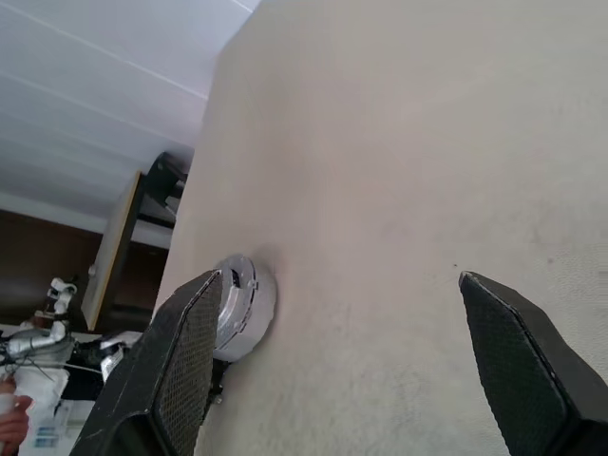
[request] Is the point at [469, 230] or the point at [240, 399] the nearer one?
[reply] Of the point at [240, 399] and the point at [469, 230], the one nearer the lens is the point at [469, 230].
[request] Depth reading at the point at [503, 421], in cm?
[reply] The photo places the point at [503, 421] at a depth of 8.2 cm.
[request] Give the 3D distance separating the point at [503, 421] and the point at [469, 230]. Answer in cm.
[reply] A string stretched from the point at [503, 421] to the point at [469, 230] would measure 13.6 cm.
